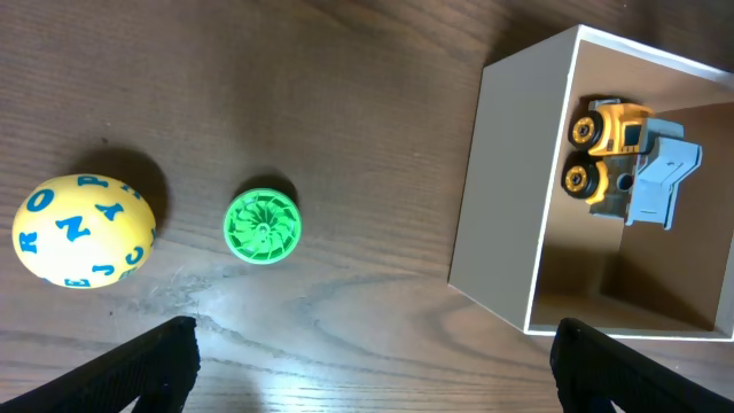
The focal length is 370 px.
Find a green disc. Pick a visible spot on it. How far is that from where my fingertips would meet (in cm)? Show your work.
Where the fingertips would meet: at (365, 339), depth ≈ 9.5 cm
Green disc: at (263, 225), depth ≈ 24.9 cm
Ahead = object depth − fingertip depth = 24.9 − 9.5 = 15.4 cm
Right of the fingertips ≈ -7.0 cm
Down from the fingertips ≈ -2.2 cm
Straight-line distance = √(ahead² + right² + down²) = √(15.4² + (-7.0)² + (-2.2)²) = 17.1 cm
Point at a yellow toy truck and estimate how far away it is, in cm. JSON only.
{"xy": [626, 161], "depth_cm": 29.5}
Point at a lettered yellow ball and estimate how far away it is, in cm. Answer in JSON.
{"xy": [84, 230], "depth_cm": 18.9}
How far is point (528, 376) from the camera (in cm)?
35.6
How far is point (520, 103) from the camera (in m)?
0.257
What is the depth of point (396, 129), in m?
0.296
